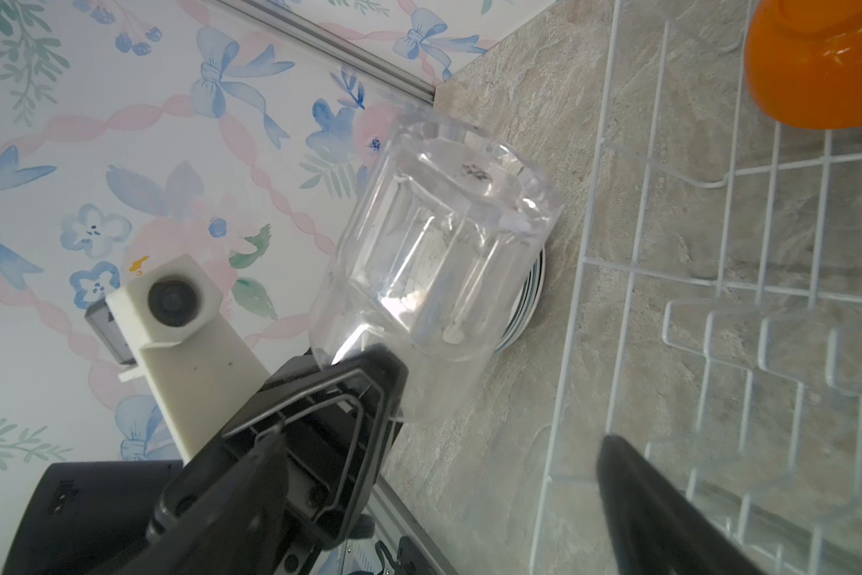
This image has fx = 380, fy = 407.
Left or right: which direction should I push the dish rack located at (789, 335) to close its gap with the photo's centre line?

left

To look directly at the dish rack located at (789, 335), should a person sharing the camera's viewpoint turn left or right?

right

